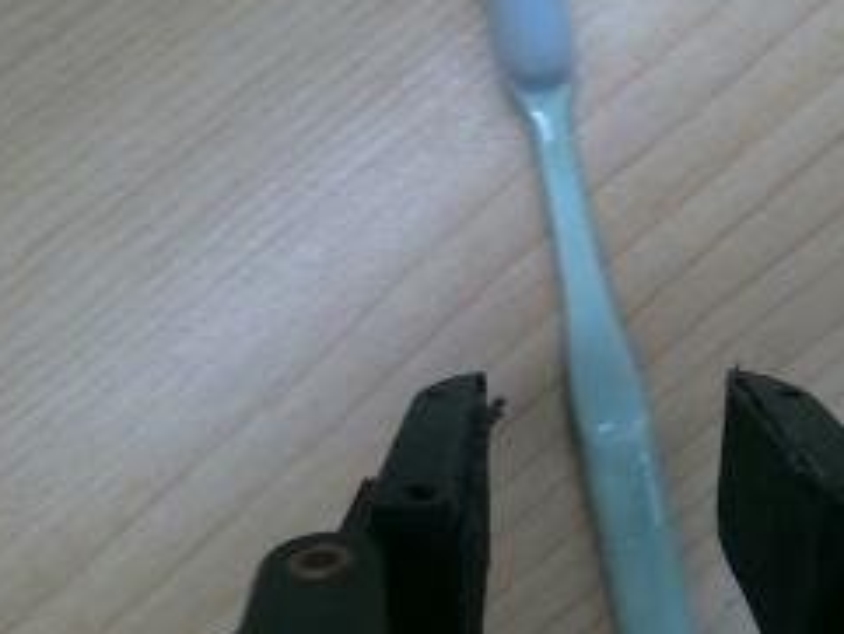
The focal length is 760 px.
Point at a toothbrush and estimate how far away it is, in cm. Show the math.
Location: (611, 446)
Edges: (568, 400), (640, 385)
Size in pixels = √((640 − 568)² + (400 − 385)²) = 74 px
Actual size ≈ 1.2 cm
Distance = focal length × actual size / size in pixels = 760 × 1.2 / 74 = 12.3 cm
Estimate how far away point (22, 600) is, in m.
0.134
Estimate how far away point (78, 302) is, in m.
0.128
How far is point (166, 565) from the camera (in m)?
0.134
